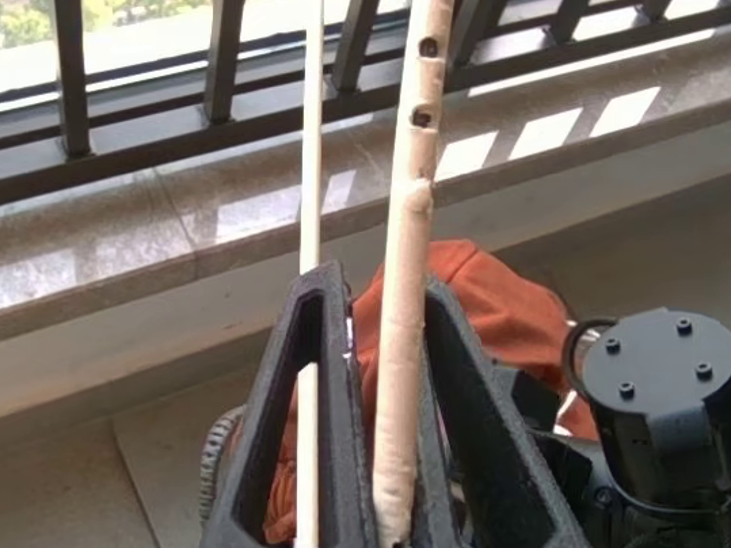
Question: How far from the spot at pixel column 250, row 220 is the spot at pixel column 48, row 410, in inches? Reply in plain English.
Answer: Taking depth into account, the spot at pixel column 48, row 410 and the spot at pixel column 250, row 220 are 12.1 in apart.

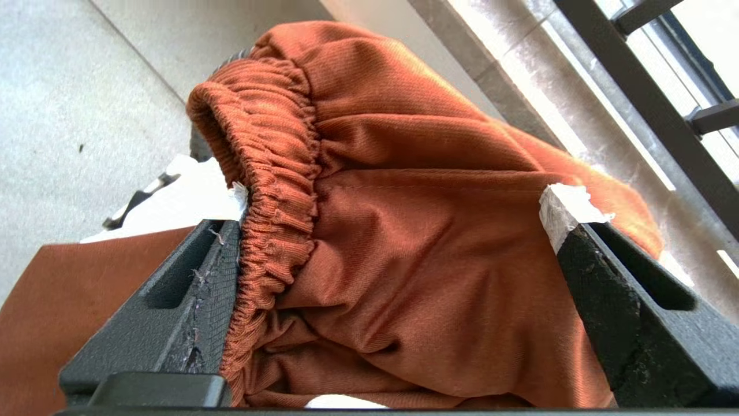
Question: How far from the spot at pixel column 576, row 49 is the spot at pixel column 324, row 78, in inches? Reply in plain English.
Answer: Taking depth into account, the spot at pixel column 324, row 78 and the spot at pixel column 576, row 49 are 13.7 in apart.

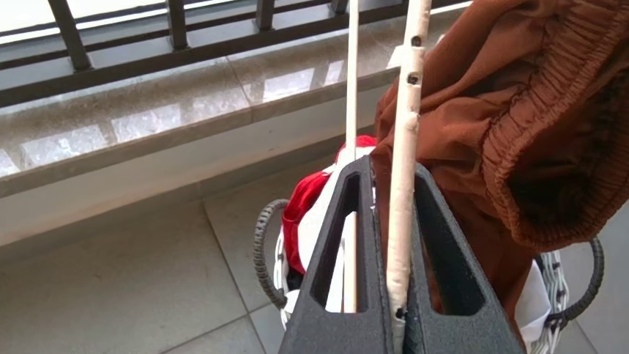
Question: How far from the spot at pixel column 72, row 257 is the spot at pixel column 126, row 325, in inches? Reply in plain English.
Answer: Taking depth into account, the spot at pixel column 126, row 325 and the spot at pixel column 72, row 257 are 6.1 in apart.

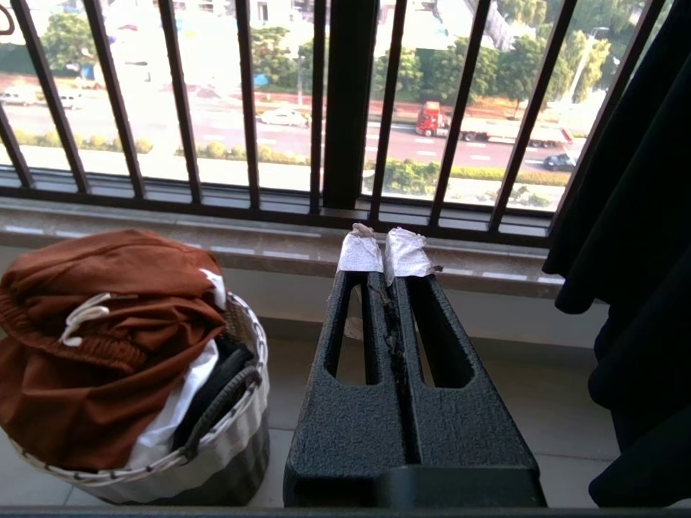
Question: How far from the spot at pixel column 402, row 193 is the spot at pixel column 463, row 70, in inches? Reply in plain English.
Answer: Taking depth into account, the spot at pixel column 463, row 70 and the spot at pixel column 402, row 193 are 11.3 in apart.

